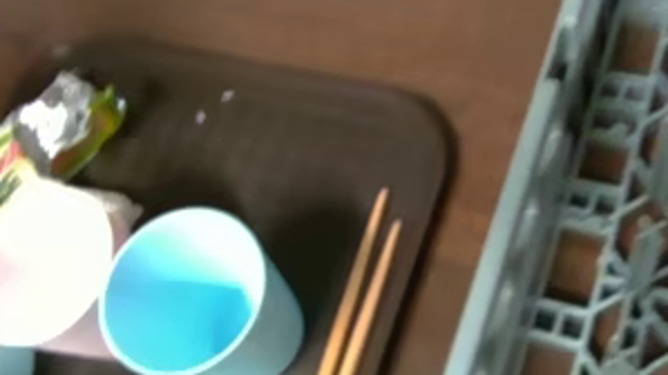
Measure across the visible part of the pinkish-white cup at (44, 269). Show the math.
Real size ≈ 7.8 cm
Edge pixels: (32, 345), (59, 184)
Size in the image = √((59 − 32)² + (345 − 184)²) = 163 px
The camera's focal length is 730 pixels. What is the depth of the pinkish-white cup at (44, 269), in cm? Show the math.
Depth = focal length × real size / size in the image = 730 × 7.8 / 163 = 34.9 cm
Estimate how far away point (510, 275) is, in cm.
30.5
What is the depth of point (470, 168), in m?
0.41
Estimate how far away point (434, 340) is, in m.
0.37
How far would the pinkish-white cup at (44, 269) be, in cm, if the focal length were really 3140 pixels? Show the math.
Depth = focal length × real size / size in the image = 3140 × 7.8 / 163 = 150.3 cm
